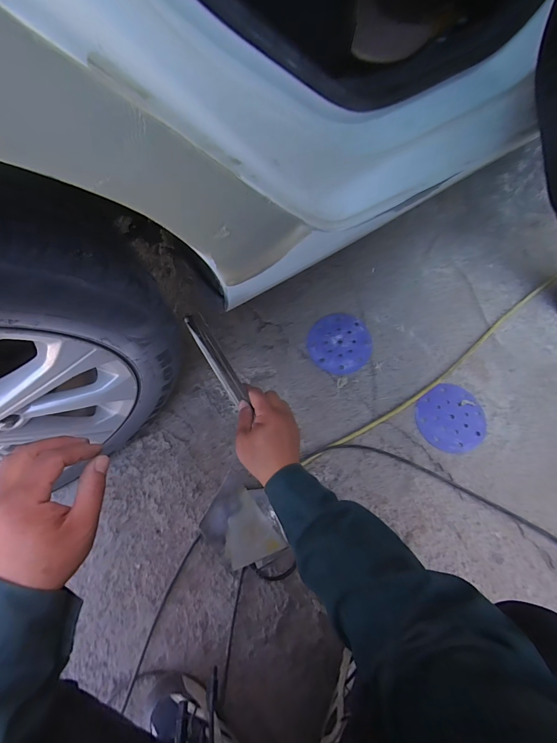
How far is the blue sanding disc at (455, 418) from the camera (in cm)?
68.0
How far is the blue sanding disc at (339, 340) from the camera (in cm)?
73.4
